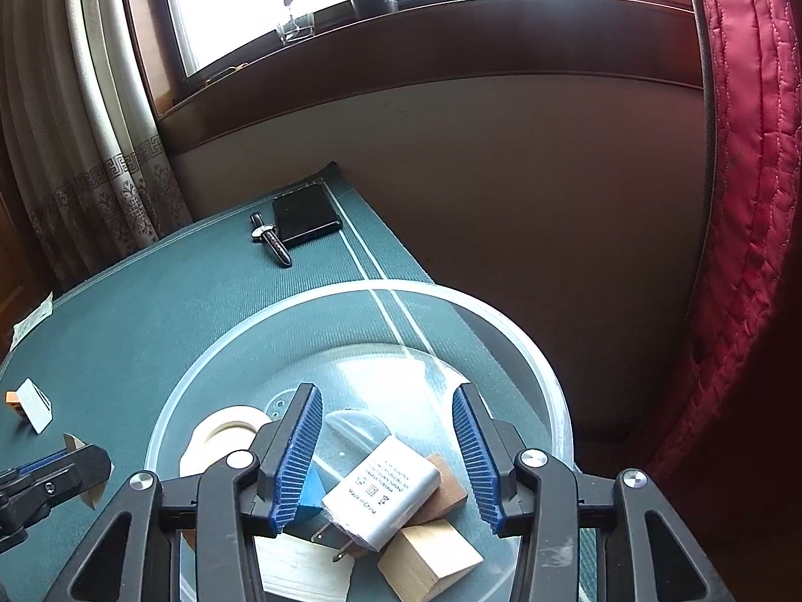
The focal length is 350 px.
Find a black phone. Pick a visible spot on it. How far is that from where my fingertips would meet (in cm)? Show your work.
Where the fingertips would meet: pixel (392, 397), depth ~ 12.9 cm
Black phone: pixel (303, 213), depth ~ 43.0 cm
Ahead = object depth - fingertip depth = 43.0 - 12.9 = 30.1 cm
Right of the fingertips ~ -11.1 cm
Down from the fingertips ~ -14.7 cm
Straight-line distance = sqrt(ahead**2 + right**2 + down**2) = sqrt(30.1**2 + (-11.1)**2 + (-14.7)**2) = 35.3 cm
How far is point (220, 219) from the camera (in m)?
0.521
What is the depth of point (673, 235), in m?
0.399
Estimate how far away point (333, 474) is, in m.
0.168
